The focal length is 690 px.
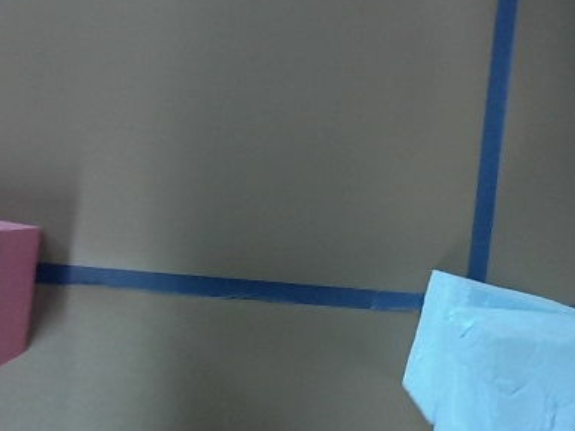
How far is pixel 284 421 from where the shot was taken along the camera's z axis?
0.334 metres

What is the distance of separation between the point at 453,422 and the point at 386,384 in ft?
0.269

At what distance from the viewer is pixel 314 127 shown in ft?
1.097

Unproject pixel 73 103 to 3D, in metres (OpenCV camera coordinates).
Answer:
(-0.098, -0.051, 0.332)

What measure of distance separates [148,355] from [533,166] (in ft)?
0.685

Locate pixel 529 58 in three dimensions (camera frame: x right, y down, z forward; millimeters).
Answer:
(118, -77, 336)

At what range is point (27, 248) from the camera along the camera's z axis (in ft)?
1.043

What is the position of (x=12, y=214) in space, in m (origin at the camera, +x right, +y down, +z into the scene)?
(-0.126, 0.000, 0.331)

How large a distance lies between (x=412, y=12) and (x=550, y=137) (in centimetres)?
9.1

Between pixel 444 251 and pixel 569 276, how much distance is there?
66 millimetres

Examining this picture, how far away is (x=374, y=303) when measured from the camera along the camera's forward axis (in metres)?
0.335

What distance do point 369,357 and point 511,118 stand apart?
13.7cm

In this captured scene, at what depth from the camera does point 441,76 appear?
13.20 inches

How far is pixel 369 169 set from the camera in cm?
33.5

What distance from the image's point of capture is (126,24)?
33.2 cm

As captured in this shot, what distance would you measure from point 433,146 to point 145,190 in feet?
0.456

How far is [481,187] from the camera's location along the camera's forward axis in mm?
336

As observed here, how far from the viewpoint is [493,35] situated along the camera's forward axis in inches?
13.21
